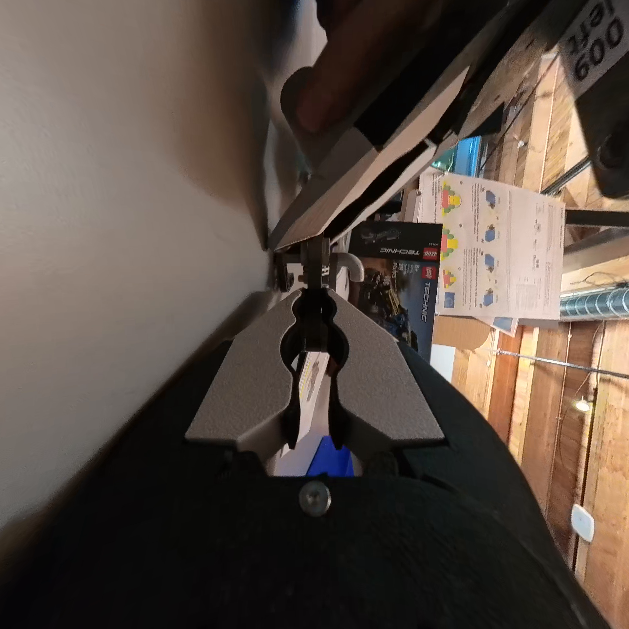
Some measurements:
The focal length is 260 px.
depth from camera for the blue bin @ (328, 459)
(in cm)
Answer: 37.6 cm
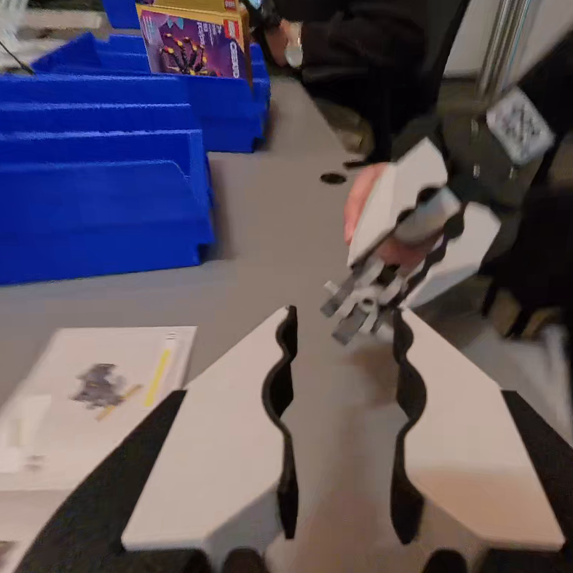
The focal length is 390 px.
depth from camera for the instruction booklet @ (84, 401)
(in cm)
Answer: 27.3 cm
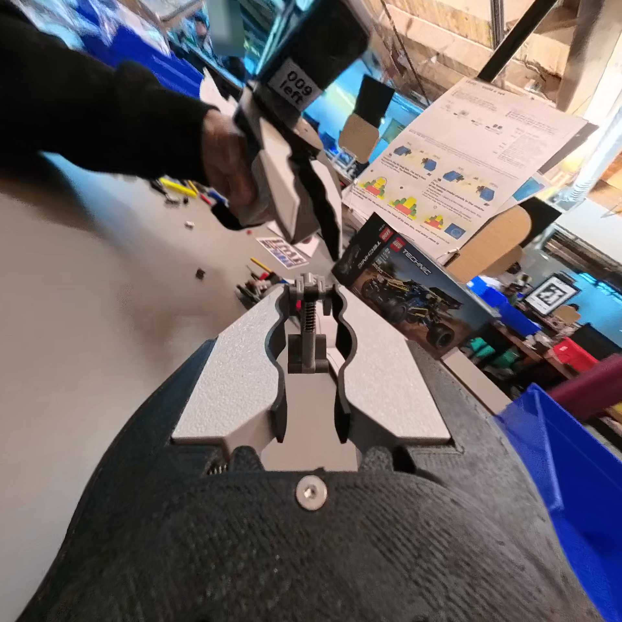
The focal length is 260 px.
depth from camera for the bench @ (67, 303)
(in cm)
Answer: 18.8 cm
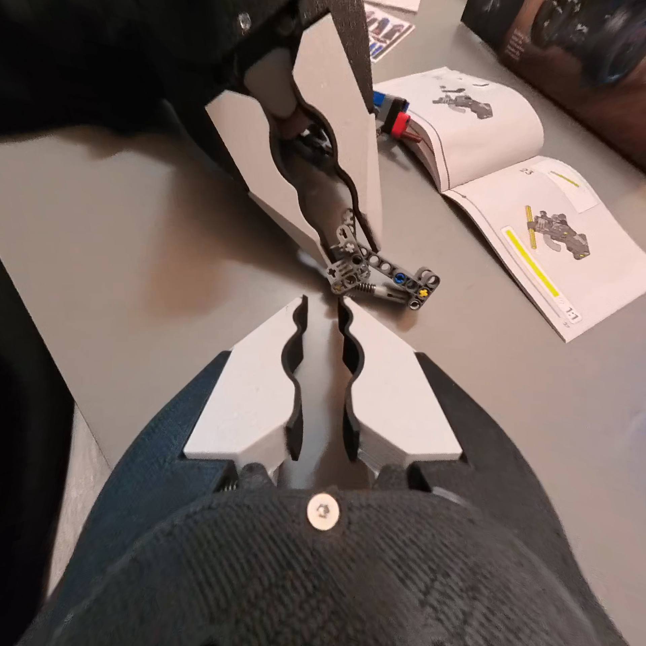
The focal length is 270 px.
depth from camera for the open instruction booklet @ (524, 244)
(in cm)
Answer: 19.2 cm
